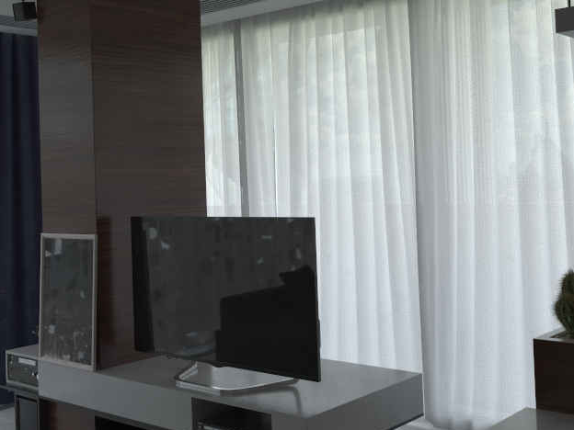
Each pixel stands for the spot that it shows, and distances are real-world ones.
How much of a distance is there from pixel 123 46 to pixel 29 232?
2020mm

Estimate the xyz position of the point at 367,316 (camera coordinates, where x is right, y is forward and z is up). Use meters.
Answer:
(0.49, 4.99, -0.61)

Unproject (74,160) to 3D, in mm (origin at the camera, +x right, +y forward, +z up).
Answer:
(-1134, 4333, 294)

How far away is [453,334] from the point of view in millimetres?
4613

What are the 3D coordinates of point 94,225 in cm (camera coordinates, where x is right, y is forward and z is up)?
(-100, 425, -5)

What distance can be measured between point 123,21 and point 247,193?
1670 millimetres

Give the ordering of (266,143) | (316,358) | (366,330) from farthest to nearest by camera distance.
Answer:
(266,143) > (366,330) > (316,358)

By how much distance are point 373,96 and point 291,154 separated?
2.28 ft

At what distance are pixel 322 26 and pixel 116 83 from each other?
144 centimetres

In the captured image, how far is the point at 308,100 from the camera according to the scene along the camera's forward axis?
5188 millimetres

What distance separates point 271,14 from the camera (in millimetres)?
5364

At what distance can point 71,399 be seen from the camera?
436 centimetres

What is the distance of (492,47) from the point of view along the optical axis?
4.31 m

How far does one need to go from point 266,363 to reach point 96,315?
104 centimetres

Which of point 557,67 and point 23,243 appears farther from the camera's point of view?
point 23,243

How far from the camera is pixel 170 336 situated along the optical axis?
4.13m

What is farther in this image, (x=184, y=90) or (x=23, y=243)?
(x=23, y=243)

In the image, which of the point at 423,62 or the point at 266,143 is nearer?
the point at 423,62

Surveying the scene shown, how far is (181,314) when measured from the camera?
13.3 feet

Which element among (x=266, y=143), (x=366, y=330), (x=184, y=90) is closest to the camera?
(x=184, y=90)

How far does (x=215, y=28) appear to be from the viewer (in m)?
5.74

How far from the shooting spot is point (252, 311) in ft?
12.3

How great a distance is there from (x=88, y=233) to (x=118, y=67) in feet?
2.96
